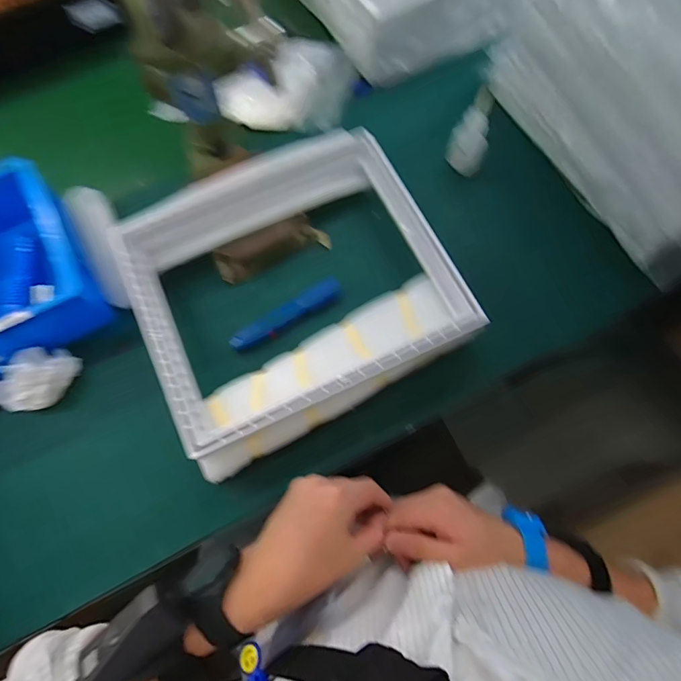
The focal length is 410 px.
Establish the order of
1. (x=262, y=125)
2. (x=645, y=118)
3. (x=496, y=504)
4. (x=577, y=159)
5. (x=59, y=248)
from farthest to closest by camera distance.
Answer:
(x=496, y=504)
(x=262, y=125)
(x=577, y=159)
(x=59, y=248)
(x=645, y=118)

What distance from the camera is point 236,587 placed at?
0.299m

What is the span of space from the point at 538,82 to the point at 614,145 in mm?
122

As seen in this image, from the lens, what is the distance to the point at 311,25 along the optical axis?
60.1cm

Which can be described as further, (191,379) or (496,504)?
(496,504)

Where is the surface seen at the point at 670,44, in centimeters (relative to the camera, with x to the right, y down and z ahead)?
(26.9, -24.1, 33.7)

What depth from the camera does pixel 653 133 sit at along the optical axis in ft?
1.263

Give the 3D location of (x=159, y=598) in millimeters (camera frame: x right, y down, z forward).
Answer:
(-120, 171, 274)

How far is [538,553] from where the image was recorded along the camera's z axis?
357 mm

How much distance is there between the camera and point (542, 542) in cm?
36.7

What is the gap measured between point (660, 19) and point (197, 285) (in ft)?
1.668

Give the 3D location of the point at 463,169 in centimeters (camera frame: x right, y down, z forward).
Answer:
(16.0, -22.3, 53.8)

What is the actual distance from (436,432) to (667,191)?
450mm

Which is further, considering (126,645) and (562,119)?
(562,119)

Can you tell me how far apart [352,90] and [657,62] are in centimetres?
36.7

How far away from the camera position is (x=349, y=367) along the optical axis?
43.5 centimetres

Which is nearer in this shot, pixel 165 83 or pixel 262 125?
pixel 165 83

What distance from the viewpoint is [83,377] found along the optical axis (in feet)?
1.624

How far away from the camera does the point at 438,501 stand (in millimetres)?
377

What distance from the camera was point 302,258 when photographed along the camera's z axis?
51.9 cm

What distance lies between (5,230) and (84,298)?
0.139 m

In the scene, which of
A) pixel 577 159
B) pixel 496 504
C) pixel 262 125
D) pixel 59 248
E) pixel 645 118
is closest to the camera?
pixel 645 118

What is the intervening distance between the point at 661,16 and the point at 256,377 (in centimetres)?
47.7
